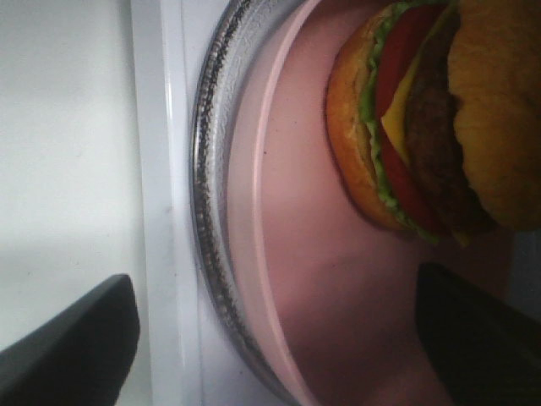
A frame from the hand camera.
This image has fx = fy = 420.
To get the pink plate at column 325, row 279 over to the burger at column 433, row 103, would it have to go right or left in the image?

Right

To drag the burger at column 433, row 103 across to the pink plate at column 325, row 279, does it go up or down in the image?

Down

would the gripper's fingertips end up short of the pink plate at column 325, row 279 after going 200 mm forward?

Nope

